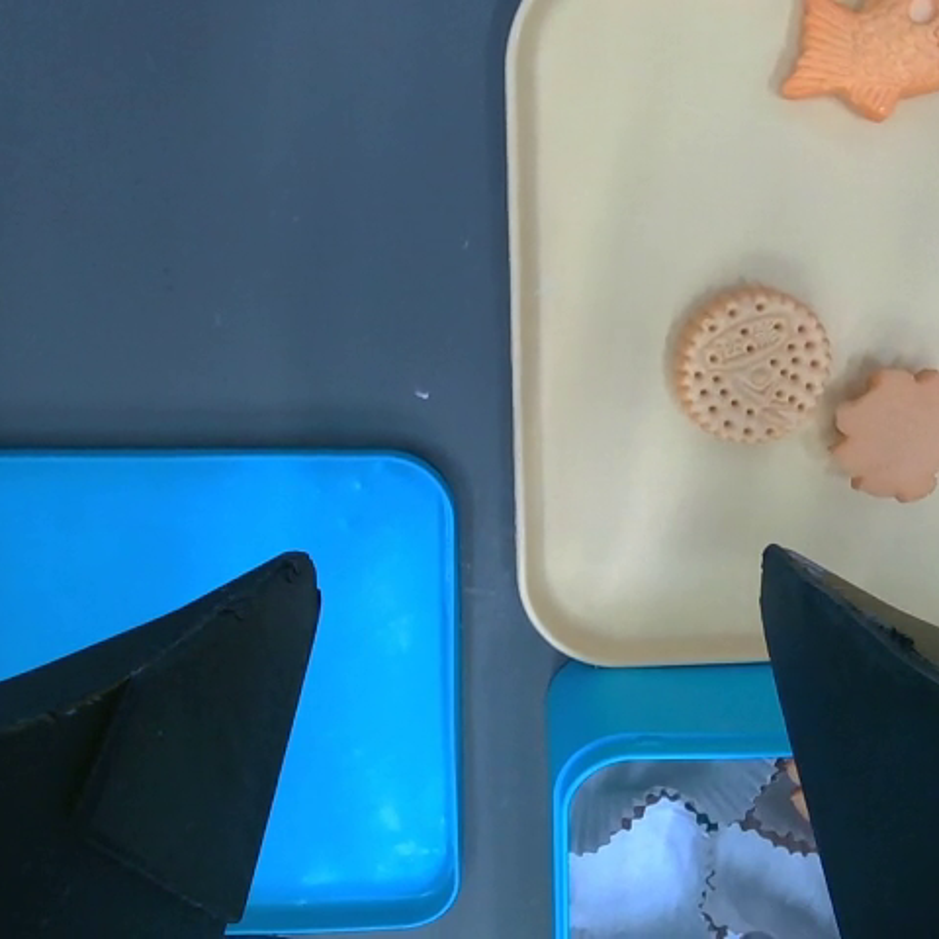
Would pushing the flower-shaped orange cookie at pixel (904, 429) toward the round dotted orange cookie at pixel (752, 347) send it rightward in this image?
No
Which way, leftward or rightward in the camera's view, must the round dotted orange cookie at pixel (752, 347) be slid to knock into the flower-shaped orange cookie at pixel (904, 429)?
Rightward
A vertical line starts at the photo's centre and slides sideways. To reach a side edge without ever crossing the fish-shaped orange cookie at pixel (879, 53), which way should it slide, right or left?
Left
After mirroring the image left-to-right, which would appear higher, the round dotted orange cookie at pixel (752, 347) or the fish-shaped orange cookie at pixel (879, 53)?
The fish-shaped orange cookie
